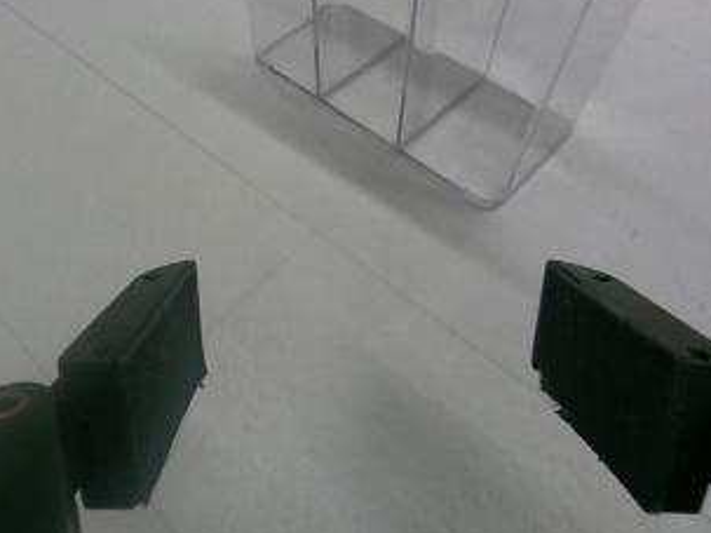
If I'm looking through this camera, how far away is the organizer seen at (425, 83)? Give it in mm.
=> ~219 millimeters
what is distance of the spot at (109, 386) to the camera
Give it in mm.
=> ~64 millimeters
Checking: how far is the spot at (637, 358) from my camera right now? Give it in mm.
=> ~76 millimeters
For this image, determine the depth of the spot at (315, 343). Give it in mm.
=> ~156 millimeters
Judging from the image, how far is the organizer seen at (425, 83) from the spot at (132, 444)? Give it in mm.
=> ~192 millimeters
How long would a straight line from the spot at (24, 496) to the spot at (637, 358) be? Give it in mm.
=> ~79 millimeters
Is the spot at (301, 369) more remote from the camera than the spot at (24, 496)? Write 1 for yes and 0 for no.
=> 1
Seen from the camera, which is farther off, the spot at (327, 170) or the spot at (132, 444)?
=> the spot at (327, 170)
